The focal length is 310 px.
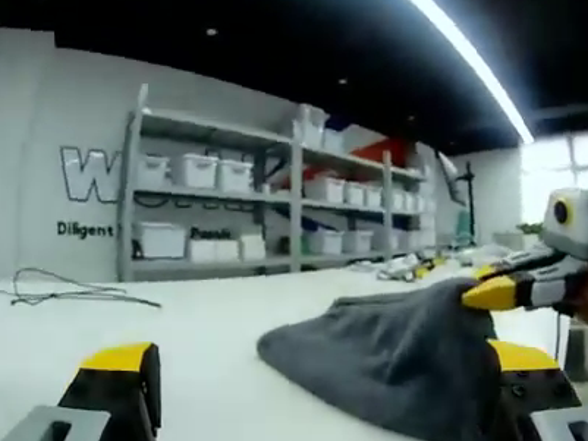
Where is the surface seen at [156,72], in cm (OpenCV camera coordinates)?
(-150.4, -155.4, 281.9)

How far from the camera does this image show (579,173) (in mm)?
4068

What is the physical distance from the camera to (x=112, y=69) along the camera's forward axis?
97.89 inches

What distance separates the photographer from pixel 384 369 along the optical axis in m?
0.302

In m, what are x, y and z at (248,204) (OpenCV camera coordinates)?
(-0.528, -0.185, 3.580)

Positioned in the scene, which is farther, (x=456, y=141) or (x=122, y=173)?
(x=456, y=141)

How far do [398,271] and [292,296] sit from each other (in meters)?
0.522

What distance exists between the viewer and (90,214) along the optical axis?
2.434 m

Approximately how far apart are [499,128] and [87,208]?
6.397m

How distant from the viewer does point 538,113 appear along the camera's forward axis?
3.916 m

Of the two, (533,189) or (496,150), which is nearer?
(533,189)

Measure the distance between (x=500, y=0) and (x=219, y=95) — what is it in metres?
3.247

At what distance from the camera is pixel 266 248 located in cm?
358.3

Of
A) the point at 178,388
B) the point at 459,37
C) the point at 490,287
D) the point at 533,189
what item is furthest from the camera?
the point at 533,189

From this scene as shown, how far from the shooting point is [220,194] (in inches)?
99.04

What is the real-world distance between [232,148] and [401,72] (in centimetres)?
225.0

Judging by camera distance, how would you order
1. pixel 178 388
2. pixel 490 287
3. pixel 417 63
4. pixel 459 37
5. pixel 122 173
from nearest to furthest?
pixel 490 287 < pixel 178 388 < pixel 459 37 < pixel 122 173 < pixel 417 63

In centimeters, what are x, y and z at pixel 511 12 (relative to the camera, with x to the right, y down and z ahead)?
(217.2, -213.1, 204.3)

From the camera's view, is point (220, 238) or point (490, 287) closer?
point (490, 287)

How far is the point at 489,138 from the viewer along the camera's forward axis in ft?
16.904

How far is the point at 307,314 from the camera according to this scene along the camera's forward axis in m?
0.750

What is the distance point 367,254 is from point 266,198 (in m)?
1.678

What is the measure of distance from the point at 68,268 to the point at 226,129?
1955 millimetres
